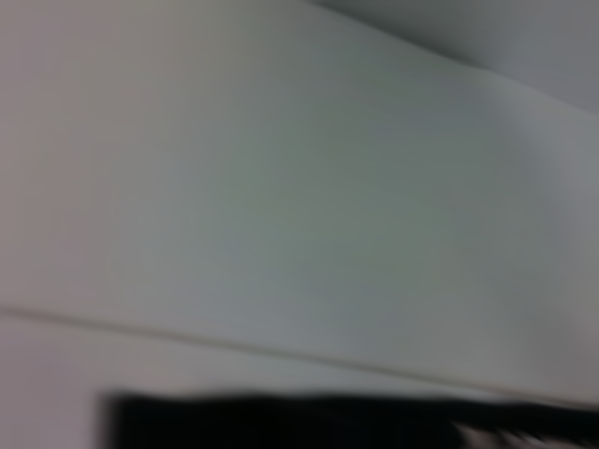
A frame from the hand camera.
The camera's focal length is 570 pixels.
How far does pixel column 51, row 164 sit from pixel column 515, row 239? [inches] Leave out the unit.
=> 16.6
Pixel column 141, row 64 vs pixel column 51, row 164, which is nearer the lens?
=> pixel column 51, row 164
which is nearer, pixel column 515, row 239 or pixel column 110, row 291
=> pixel column 110, row 291
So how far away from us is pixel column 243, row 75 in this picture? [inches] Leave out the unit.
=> 21.8
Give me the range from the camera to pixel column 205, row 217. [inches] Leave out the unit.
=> 15.5
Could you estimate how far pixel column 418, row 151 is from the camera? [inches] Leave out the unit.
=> 23.5
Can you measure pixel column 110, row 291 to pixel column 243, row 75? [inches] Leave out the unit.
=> 11.8
